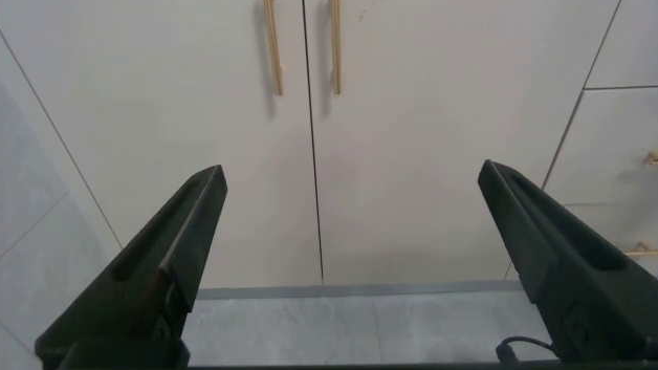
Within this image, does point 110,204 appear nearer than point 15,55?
No

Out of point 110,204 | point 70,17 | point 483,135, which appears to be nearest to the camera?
point 70,17

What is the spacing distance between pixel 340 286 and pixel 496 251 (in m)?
0.349

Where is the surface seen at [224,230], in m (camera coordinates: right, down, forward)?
(-0.197, 0.086, 0.649)

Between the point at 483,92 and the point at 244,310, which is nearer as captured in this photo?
the point at 483,92

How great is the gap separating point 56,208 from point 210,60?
37.0cm

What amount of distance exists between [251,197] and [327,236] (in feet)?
0.542

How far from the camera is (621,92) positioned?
1.631 ft

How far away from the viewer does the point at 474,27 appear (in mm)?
441

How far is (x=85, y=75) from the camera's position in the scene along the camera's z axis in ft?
1.537

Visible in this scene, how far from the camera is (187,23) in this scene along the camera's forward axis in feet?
1.416

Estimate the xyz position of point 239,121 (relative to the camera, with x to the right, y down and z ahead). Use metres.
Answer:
(-0.134, -0.095, 0.514)

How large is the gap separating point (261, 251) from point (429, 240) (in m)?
0.335

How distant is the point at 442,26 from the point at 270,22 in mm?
218

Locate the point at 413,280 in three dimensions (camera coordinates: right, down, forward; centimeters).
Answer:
(18.6, 21.1, 75.2)

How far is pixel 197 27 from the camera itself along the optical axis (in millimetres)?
434

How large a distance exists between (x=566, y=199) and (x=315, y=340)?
0.579 m

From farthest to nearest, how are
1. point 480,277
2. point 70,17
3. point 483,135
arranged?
point 480,277 > point 483,135 > point 70,17

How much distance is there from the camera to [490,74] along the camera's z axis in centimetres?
47.9

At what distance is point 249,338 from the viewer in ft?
2.509

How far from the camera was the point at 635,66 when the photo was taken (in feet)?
1.557

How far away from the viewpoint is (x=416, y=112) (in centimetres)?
51.1

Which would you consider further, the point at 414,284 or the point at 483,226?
the point at 414,284
